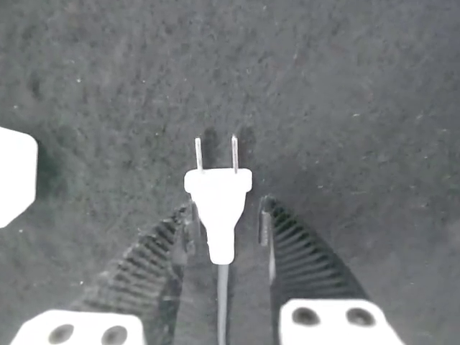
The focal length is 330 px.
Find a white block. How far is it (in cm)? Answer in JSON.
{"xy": [13, 176], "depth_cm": 11.6}
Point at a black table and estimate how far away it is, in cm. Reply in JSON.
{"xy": [359, 86], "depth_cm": 11.4}
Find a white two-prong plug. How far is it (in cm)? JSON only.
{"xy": [217, 205], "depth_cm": 11.4}
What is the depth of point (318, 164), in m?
0.125
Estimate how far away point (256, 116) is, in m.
0.117
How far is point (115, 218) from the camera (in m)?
0.132
